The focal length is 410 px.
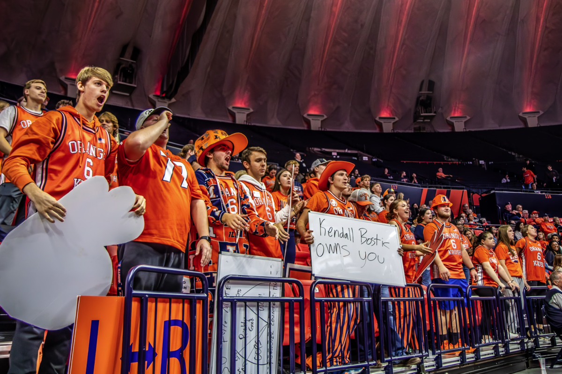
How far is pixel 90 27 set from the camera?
13.1 metres

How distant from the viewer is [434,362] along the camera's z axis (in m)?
3.99

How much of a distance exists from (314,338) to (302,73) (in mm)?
14993

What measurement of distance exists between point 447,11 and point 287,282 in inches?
661

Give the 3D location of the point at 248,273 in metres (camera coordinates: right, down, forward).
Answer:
(-0.21, 0.57, 2.72)

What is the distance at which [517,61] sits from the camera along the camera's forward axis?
17.2 m

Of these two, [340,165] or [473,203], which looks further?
[473,203]

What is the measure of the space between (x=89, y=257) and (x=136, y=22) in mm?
13432

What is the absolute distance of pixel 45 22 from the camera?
12.7 m

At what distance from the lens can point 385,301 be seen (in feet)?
12.1

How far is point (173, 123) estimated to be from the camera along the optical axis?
15.5 m

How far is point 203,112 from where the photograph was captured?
15.9 metres

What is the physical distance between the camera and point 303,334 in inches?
111

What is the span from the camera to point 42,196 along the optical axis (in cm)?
196

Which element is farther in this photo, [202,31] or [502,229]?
[202,31]

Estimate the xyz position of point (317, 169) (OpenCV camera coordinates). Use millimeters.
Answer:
(539, -264, 6156)

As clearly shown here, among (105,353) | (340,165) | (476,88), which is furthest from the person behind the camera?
(476,88)

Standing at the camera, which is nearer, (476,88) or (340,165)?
(340,165)

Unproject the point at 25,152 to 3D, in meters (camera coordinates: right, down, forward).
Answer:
(-1.30, -0.18, 2.12)

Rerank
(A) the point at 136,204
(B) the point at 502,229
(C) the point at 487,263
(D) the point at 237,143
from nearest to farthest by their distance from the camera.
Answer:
1. (A) the point at 136,204
2. (D) the point at 237,143
3. (C) the point at 487,263
4. (B) the point at 502,229

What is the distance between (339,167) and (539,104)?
17.1 m

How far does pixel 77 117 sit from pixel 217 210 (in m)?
1.18

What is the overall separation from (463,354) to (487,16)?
15876 millimetres
